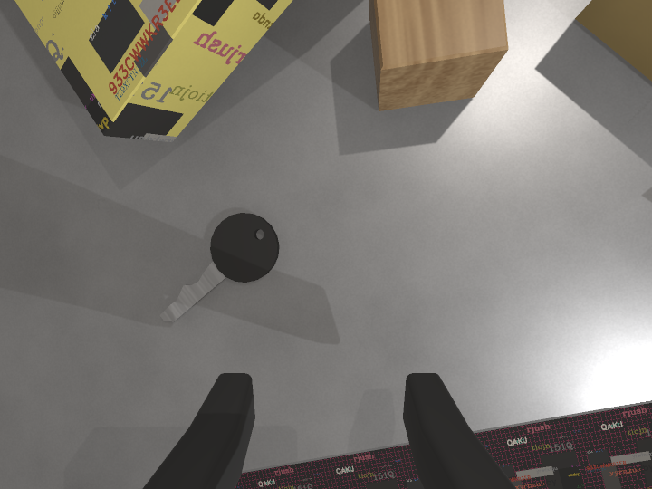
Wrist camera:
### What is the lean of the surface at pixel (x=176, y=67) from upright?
About 0 deg

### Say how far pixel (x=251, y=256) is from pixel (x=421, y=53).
About 3.5 in

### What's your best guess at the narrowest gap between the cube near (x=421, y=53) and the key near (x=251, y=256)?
About 2.3 in

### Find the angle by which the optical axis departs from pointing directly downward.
About 8 deg

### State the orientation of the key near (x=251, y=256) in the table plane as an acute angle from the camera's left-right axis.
About 55 deg

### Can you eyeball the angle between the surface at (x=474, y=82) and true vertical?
About 0 deg

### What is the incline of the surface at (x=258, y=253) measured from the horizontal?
About 0 deg

